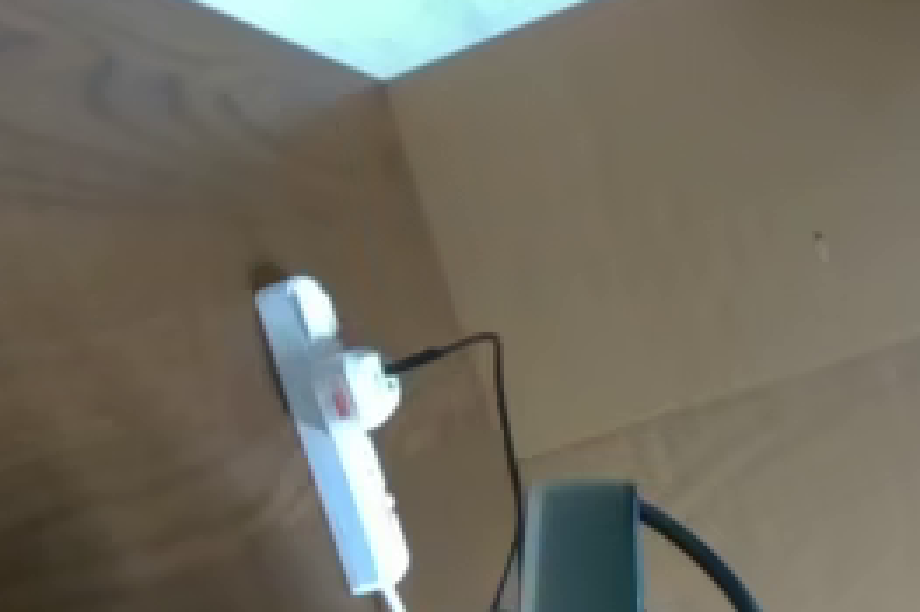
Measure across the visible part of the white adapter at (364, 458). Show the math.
Physical size: about 20.4 cm
Edges: (303, 277), (403, 572)
Size in the image = sqrt((403 - 303)^2 + (572 - 277)^2) = 311 px
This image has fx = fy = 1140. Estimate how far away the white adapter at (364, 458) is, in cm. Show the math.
Depth = focal length * physical size / size in the image = 1140 * 20.4 / 311 = 74.8 cm
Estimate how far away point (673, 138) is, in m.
1.09
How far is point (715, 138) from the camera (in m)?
1.08
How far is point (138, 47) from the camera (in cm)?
69.1
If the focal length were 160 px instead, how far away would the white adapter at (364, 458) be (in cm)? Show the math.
Depth = focal length * physical size / size in the image = 160 * 20.4 / 311 = 10.5 cm
